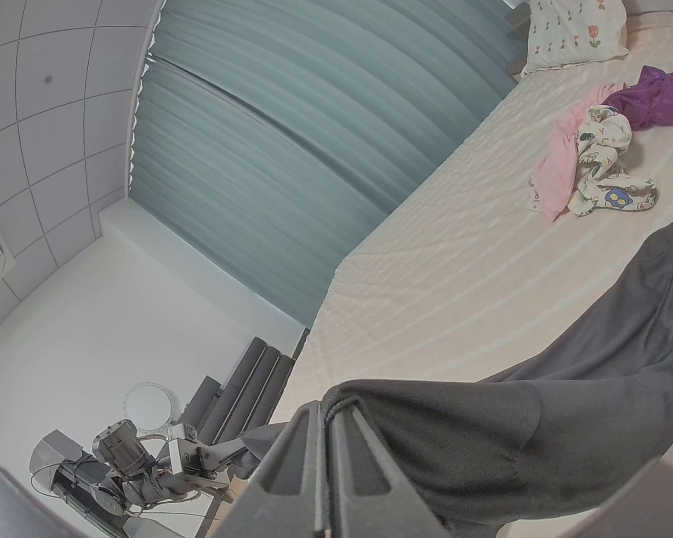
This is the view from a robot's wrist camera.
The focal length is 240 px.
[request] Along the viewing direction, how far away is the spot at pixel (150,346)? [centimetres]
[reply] It's 198.3 centimetres away.
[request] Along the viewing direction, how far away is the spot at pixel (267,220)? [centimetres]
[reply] It's 208.8 centimetres away.
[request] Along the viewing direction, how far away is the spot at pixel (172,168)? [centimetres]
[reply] It's 195.7 centimetres away.
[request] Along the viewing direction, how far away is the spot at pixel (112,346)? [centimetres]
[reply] It's 174.4 centimetres away.
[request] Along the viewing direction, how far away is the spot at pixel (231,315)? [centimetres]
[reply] It's 241.0 centimetres away.
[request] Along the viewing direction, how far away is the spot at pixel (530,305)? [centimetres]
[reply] It's 32.6 centimetres away.
